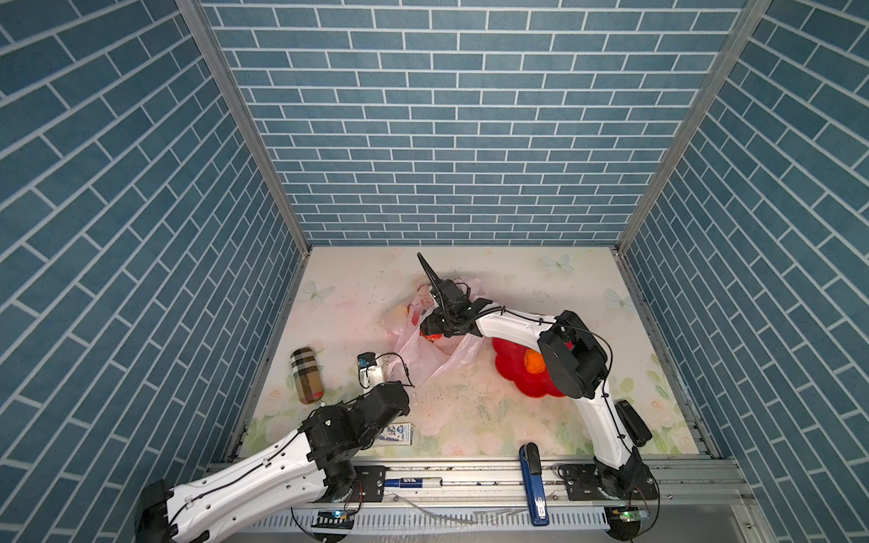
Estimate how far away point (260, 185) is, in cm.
99.8
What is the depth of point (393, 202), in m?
1.119
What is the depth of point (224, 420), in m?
0.833
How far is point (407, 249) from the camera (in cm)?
124.2
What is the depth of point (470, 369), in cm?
93.3
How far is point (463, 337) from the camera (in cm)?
82.6
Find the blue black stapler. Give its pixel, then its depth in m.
(530, 449), 0.758 m
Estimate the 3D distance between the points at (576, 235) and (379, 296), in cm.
74.6
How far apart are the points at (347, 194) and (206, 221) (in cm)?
41.8
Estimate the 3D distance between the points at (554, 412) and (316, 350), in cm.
68.0
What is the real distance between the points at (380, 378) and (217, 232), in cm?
53.7
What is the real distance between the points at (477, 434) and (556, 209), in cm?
75.8
